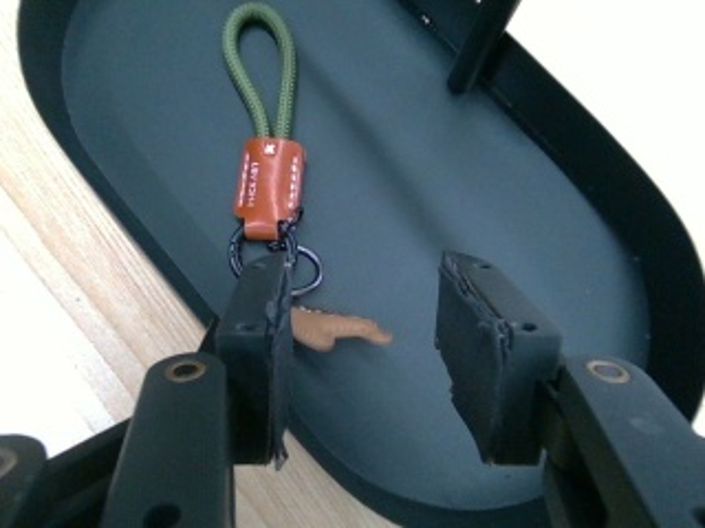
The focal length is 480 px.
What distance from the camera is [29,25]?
183 mm

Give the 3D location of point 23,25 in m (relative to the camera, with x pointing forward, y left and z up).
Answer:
(0.179, 0.129, 0.094)

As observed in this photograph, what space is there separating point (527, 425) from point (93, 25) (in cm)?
23.3

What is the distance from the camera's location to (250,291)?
8.6cm

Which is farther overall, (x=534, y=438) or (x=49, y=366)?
(x=49, y=366)

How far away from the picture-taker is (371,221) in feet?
0.646

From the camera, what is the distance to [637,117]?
212 millimetres

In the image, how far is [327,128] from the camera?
0.202m

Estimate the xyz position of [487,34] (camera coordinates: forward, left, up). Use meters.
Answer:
(0.174, -0.048, 0.083)

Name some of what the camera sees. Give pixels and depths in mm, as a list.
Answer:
- small brown key (340, 328): 181 mm
- keychain (272, 166): 187 mm

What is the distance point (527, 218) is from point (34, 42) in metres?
0.213

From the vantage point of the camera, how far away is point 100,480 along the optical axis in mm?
61

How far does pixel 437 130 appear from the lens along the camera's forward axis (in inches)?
8.04

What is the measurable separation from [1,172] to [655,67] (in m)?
0.286

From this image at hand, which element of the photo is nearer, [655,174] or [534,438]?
[534,438]

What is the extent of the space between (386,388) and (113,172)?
0.471 feet

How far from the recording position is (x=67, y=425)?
0.179m
